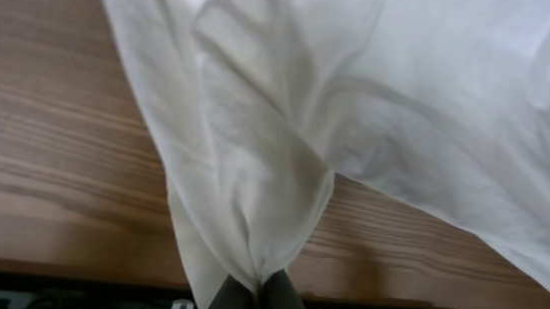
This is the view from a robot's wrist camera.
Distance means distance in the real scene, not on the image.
- direct distance point (x=176, y=303)–point (x=125, y=214): 0.13 m
- point (x=15, y=207) to point (x=129, y=252) dist: 0.12 m
- camera range to point (x=129, y=252): 0.37 m
- depth to point (x=15, y=207): 0.32 m
- depth margin point (x=157, y=184) over point (x=42, y=19): 0.09 m
- point (x=176, y=303)/point (x=9, y=91) closer to camera: point (x=9, y=91)
